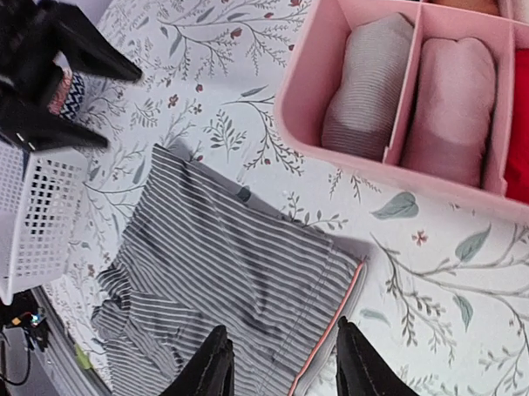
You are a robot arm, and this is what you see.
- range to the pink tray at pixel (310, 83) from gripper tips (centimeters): 13.6
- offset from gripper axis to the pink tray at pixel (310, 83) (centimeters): right: 1.7, up: 7.0
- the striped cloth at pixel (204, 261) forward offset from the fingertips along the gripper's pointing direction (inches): 5.6
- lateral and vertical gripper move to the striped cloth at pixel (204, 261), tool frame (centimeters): left: 6.9, down: 8.4
